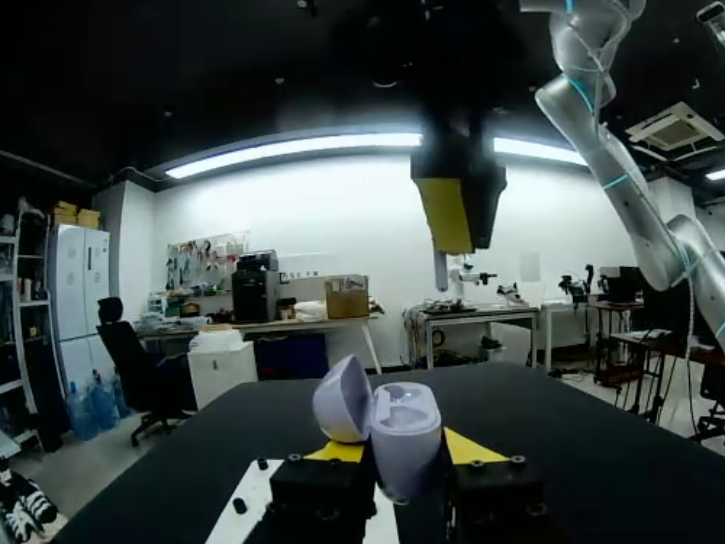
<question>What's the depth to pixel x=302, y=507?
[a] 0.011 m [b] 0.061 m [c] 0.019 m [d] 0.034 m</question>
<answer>b</answer>
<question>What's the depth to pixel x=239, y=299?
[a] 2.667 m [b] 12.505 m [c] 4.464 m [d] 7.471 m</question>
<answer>a</answer>
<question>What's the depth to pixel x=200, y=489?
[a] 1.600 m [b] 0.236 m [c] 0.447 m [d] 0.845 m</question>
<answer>b</answer>
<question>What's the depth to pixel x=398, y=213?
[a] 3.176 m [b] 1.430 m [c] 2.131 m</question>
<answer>a</answer>
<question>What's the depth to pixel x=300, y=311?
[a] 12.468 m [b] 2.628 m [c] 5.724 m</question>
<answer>b</answer>
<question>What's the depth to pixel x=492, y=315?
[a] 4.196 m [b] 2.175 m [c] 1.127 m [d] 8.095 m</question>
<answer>b</answer>
